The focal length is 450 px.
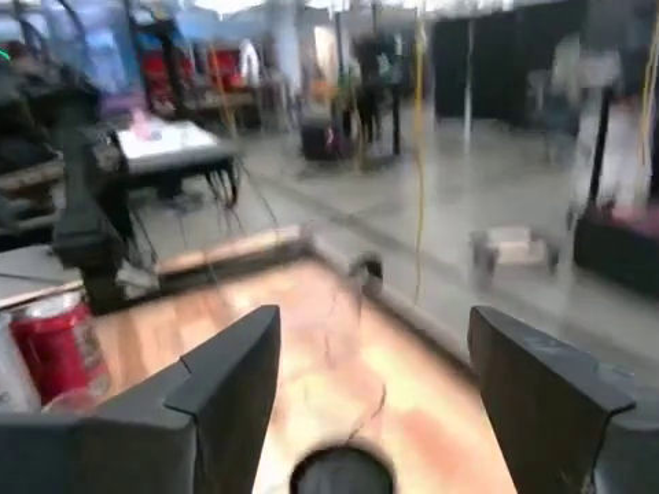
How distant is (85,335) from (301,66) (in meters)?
4.888

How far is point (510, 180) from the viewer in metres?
4.174

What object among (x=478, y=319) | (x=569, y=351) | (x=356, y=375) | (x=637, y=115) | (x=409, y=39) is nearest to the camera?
(x=569, y=351)

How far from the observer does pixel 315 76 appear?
16.100 feet

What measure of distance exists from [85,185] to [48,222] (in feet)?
2.360

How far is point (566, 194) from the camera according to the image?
365.7 centimetres

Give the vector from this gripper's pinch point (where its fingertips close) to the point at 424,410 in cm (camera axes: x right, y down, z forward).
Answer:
(8.9, 15.3, 35.7)

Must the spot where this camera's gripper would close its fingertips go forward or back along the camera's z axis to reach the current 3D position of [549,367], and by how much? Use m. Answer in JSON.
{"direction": "back", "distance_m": 0.037}

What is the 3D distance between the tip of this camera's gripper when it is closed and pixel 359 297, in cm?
60.2

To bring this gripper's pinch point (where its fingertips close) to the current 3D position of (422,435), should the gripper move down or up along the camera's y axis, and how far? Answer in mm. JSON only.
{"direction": "down", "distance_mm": 167}

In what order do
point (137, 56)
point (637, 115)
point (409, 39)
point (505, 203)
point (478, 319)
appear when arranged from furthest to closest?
point (409, 39), point (505, 203), point (637, 115), point (137, 56), point (478, 319)

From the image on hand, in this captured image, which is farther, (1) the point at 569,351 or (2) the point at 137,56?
(2) the point at 137,56

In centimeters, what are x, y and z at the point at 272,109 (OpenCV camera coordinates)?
(-64.9, -157.8, 511.3)

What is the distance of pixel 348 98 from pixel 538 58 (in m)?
1.898

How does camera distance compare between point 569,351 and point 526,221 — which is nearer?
point 569,351

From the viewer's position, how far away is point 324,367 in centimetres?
55.2

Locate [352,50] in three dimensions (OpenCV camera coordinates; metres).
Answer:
(0.240, -2.066, 4.676)

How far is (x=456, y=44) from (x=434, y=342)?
4744mm

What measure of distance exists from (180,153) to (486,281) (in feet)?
6.010

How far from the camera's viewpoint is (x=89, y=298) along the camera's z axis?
72.6 cm

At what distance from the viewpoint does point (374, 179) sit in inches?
187.35

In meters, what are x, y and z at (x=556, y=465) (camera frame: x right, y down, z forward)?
(0.036, 0.035, 0.070)

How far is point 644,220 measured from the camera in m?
2.266

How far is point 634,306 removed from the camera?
2054 millimetres

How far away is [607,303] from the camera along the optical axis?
6.915 ft

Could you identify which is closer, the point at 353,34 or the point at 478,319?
the point at 478,319

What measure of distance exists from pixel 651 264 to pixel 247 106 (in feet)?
13.535
